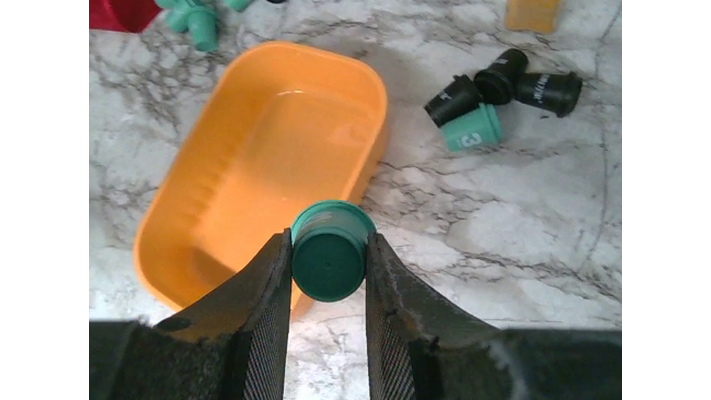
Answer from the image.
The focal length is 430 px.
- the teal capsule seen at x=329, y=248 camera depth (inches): 5
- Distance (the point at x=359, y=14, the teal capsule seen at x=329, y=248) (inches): 15
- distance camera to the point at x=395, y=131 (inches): 16
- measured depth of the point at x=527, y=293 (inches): 13
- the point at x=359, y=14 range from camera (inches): 17
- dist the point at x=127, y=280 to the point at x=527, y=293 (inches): 15
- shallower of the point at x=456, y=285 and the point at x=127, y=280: point at x=456, y=285
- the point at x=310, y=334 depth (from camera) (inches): 14
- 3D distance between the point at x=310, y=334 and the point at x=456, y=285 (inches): 5
